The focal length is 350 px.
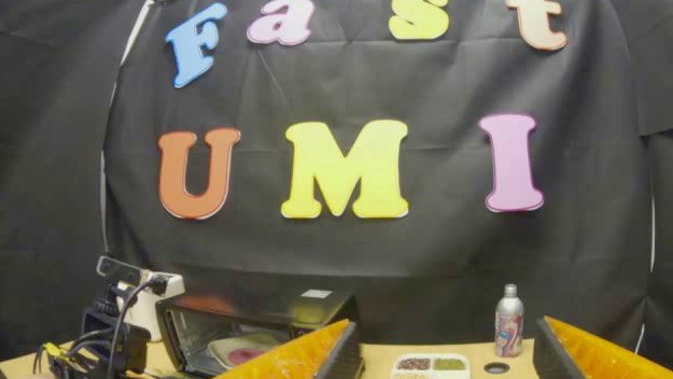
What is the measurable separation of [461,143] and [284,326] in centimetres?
66.9

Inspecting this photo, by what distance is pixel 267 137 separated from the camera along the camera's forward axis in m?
0.99

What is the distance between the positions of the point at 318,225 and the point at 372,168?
0.23 metres

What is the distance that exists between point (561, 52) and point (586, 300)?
851 millimetres

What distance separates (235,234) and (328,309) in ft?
1.61

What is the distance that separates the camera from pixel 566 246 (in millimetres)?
753

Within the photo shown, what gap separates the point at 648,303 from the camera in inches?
24.53

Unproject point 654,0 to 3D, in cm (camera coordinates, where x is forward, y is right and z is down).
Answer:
(52.3, 84.7, -66.0)

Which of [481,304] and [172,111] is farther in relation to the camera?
[172,111]

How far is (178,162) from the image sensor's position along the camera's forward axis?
1.00 meters

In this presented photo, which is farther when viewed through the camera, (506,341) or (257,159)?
(257,159)

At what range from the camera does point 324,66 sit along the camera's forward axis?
98.5 centimetres

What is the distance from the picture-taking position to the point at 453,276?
82.8 centimetres

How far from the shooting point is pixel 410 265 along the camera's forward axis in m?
0.86

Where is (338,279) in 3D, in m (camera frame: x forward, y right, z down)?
(0.900, -0.003, 0.270)

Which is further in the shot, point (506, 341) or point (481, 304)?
point (481, 304)

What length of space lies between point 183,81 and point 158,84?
0.376ft

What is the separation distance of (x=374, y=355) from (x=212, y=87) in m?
0.98

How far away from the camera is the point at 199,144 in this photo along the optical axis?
1.01m

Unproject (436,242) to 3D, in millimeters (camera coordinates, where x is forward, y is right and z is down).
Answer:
(848, 252, 157)

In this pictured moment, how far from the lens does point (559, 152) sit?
78.2cm
